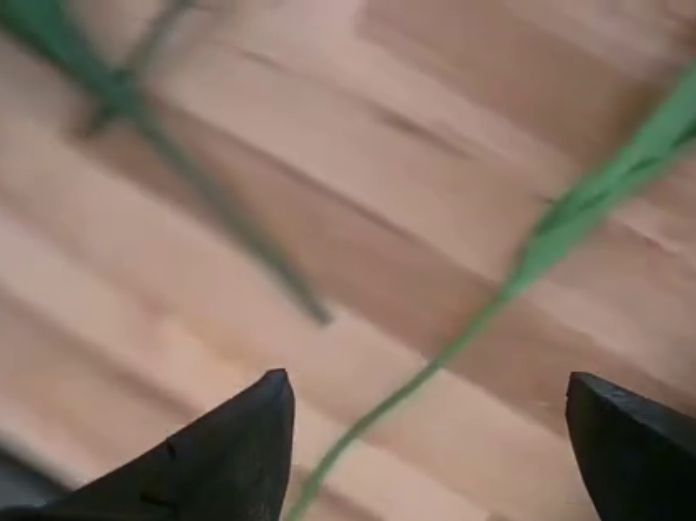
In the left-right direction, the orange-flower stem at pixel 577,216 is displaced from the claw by 57 millimetres to the right.
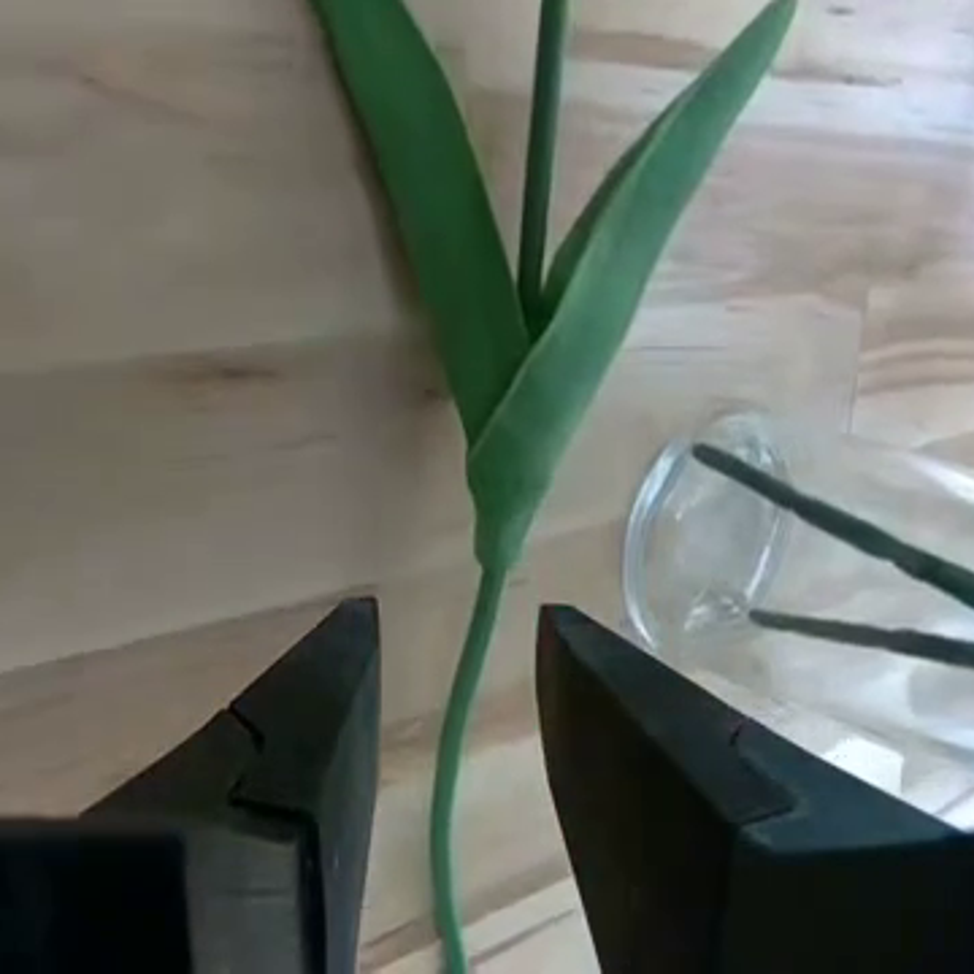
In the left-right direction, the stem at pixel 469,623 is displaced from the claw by 6 millimetres to the right.
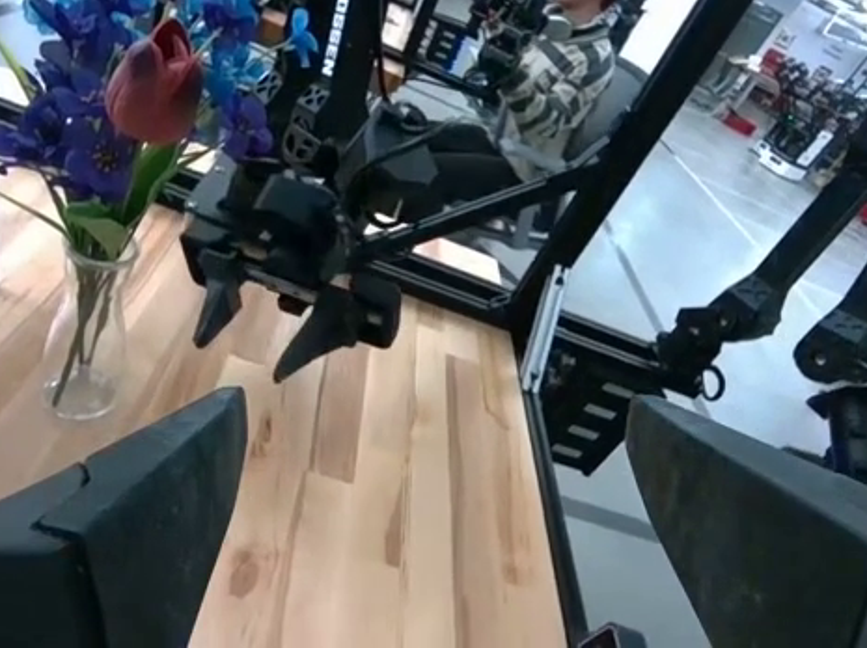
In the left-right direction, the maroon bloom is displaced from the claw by 115 millimetres to the left.
